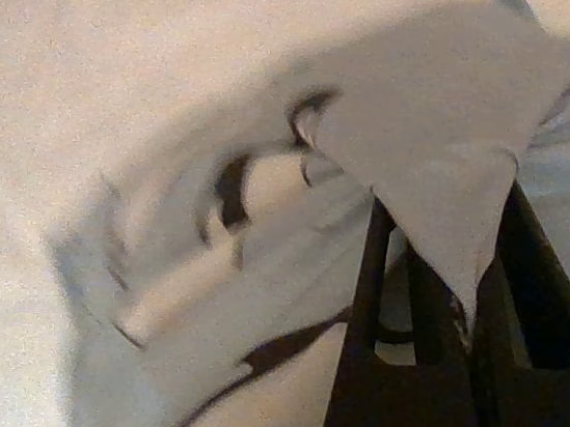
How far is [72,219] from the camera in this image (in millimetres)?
538

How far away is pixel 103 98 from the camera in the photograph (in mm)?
586

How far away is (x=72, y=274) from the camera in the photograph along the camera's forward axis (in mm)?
517

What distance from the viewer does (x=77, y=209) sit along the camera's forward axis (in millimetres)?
541

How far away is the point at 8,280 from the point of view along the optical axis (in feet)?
1.73

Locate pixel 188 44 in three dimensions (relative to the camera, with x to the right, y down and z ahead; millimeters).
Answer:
(-80, -146, 596)

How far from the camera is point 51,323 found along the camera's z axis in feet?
1.65

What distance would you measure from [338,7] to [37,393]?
14.81 inches

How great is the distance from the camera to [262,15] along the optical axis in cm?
59.5

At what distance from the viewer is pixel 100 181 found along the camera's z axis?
54.8 centimetres

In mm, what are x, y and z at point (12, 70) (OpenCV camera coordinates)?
(-229, -123, 623)

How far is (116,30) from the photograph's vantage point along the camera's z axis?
619 mm

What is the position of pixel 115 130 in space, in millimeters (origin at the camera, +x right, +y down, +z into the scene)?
(-132, -67, 568)
